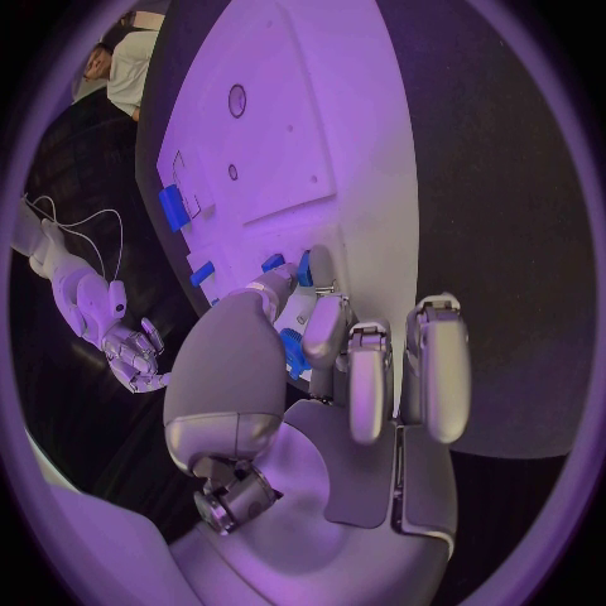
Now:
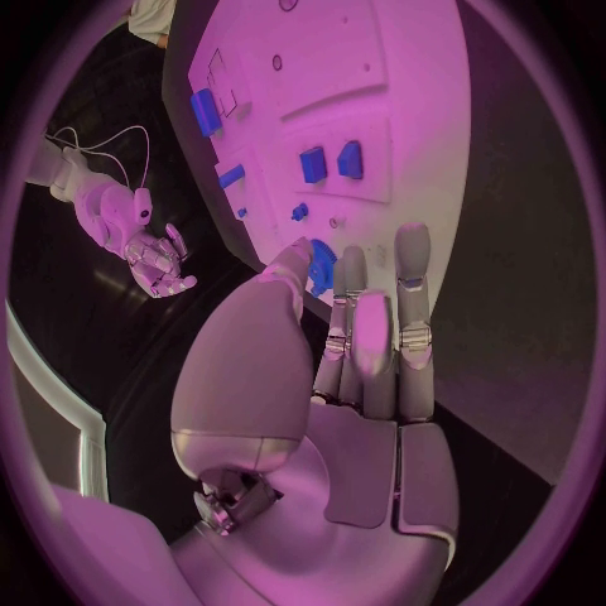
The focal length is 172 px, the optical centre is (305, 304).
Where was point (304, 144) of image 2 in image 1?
[266, 250]
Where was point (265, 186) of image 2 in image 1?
[235, 281]
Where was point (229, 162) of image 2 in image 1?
[199, 256]
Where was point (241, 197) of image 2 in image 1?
[214, 288]
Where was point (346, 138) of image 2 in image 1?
[302, 247]
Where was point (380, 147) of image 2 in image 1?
[334, 253]
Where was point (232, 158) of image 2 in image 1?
[203, 252]
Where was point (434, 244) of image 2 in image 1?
[396, 326]
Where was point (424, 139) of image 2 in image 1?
[375, 239]
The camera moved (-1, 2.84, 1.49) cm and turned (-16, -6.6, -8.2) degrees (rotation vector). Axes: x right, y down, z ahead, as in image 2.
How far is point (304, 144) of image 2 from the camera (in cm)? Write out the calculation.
Match in image 1: (266, 250)
Lens distortion: too large to triangulate
Estimated depth ≈ 13.0 cm
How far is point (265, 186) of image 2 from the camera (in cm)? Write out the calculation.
Match in image 1: (235, 281)
Lens distortion: too large to triangulate
Estimated depth ≈ 21.8 cm
